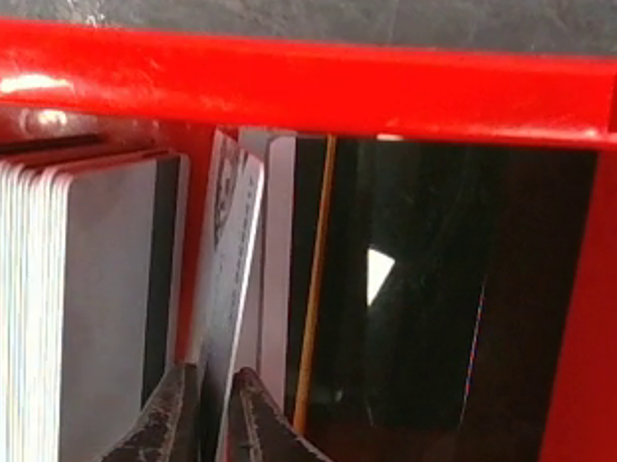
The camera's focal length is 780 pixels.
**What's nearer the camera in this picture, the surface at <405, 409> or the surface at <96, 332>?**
surface at <96, 332>

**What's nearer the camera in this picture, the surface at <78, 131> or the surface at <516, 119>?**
surface at <516, 119>

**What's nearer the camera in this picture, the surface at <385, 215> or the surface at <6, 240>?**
surface at <6, 240>

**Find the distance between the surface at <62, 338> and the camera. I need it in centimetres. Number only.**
12.3

